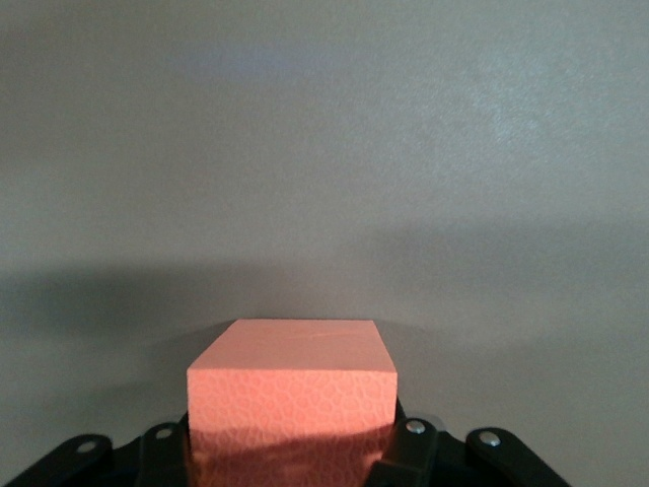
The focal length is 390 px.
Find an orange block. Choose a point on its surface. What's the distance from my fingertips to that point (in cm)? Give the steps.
Where the fingertips would meet: pixel (301, 388), depth ≈ 16.4 cm
Orange block: pixel (294, 396), depth ≈ 10.8 cm
Forward = object depth − fingertip depth = 10.8 − 16.4 = -5.6 cm
Right of the fingertips ≈ 0.2 cm
Down from the fingertips ≈ -1.8 cm
Total distance = √(forward² + right² + down²) = √((-5.6)² + 0.2² + (-1.8)²) = 5.9 cm
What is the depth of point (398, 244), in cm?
17.2
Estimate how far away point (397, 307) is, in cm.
17.5
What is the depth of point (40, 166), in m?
0.165
